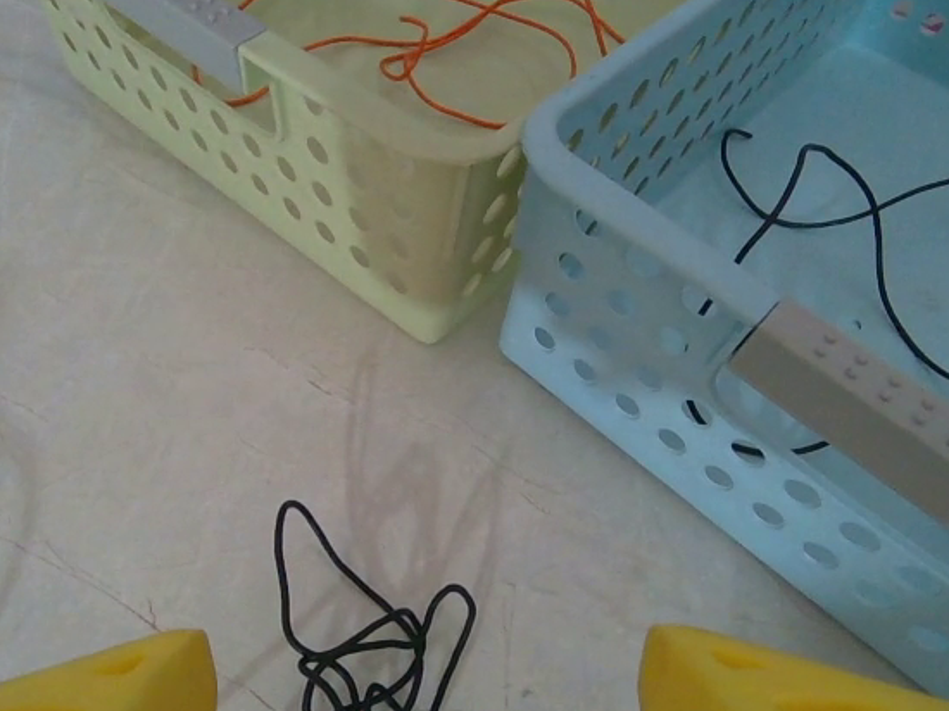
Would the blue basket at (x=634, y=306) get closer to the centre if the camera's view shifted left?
No.
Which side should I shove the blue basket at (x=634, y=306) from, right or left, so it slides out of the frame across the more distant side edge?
Right.
